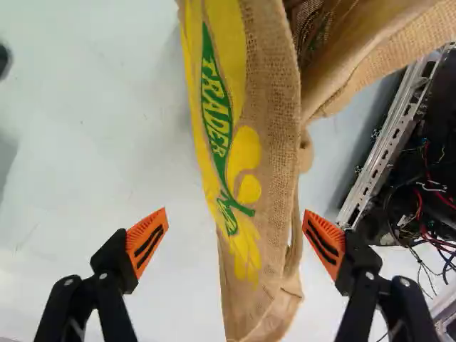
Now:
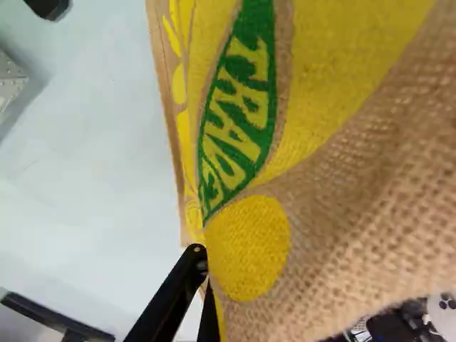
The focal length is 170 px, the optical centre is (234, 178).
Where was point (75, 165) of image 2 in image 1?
[76, 219]
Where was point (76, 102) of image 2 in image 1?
[55, 156]
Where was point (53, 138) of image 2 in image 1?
[46, 198]
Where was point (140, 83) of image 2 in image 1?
[112, 115]
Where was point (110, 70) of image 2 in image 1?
[76, 111]
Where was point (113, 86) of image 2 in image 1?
[85, 128]
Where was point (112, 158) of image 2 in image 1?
[110, 202]
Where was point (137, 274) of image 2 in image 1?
[173, 307]
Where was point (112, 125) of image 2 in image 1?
[99, 169]
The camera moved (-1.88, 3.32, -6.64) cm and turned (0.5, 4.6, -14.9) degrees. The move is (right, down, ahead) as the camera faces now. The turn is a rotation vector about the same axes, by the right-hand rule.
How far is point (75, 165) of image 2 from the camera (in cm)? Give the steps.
Match in image 1: (76, 219)
Lens distortion: small
Corrected for the turn = (76, 219) rotated by (-0.5, -4.6, 14.9) degrees = (42, 177)
Shift in x = 42 − 75 = -33 px
Pixels from centre = 42 − 234 = -192 px
Depth = (focal length × move right − pixels from centre × move ahead) / shift = (170 × (-1.88) − (-192) × (-6.64)) / (-33) = (-319.6 − 1274.88) / (-33) = -1594.48 / (-33) = 48.3 cm
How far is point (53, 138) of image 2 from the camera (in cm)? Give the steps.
Match in image 1: (46, 198)
Lens distortion: too large to triangulate
Depth by eye ≈ 43.9 cm
